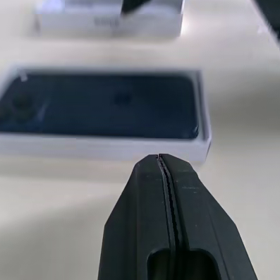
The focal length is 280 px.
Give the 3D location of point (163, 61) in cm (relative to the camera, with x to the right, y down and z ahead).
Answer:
(2.2, -7.5, 26.5)

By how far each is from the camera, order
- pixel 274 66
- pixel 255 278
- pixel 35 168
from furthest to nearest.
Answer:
pixel 274 66 → pixel 35 168 → pixel 255 278

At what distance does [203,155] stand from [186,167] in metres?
0.106

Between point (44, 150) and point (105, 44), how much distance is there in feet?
0.477

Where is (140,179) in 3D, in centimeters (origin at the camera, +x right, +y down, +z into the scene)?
(0.0, 1.1, 7.5)

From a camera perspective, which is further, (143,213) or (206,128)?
(206,128)

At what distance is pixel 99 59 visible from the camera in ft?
0.872

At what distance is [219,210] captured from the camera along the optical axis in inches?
2.69

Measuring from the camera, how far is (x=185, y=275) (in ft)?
0.203

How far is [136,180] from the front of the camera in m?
0.075

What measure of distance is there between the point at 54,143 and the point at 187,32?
0.204m

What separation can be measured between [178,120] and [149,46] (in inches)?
4.82

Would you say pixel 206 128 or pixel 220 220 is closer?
pixel 220 220

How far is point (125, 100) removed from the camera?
0.690ft

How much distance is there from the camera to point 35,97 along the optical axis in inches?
8.42

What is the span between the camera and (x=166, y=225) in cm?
6.3

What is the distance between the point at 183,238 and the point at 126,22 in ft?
0.936

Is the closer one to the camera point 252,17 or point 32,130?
point 32,130

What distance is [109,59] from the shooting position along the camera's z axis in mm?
266

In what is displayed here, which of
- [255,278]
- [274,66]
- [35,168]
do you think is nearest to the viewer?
[255,278]

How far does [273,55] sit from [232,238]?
10.70 inches

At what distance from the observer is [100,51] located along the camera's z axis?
0.275 metres

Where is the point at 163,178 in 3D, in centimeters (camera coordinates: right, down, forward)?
(0.7, 1.0, 7.6)
